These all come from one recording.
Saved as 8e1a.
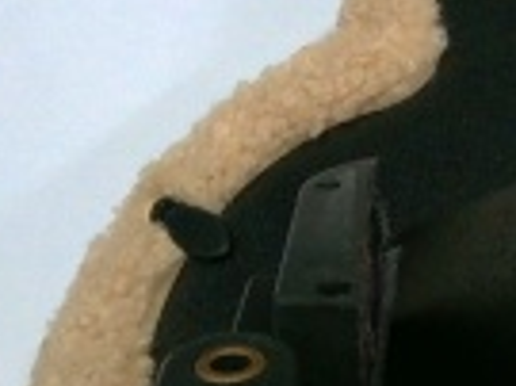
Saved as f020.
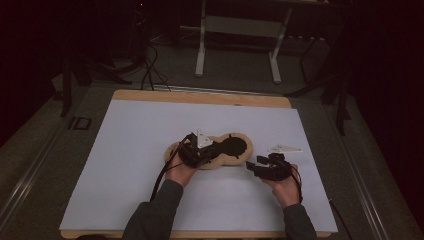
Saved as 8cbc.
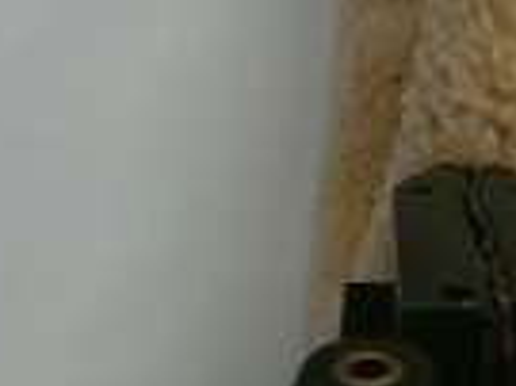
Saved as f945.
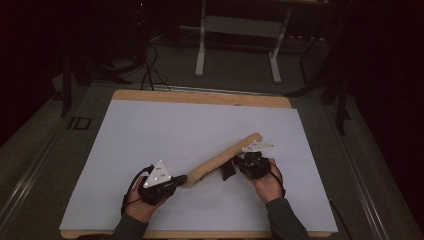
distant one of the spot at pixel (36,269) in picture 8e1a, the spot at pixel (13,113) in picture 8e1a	spot at pixel (13,113) in picture 8e1a
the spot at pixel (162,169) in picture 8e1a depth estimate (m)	0.163
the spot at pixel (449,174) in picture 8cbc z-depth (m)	0.119
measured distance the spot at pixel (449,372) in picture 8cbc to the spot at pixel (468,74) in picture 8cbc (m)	0.059
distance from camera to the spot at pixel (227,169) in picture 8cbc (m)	0.234
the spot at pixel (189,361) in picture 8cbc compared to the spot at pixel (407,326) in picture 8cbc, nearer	spot at pixel (407,326) in picture 8cbc
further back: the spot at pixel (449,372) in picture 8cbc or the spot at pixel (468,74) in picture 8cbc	spot at pixel (468,74) in picture 8cbc
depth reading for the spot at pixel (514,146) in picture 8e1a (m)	0.129
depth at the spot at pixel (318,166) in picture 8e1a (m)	0.148
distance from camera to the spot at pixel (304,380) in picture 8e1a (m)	0.080
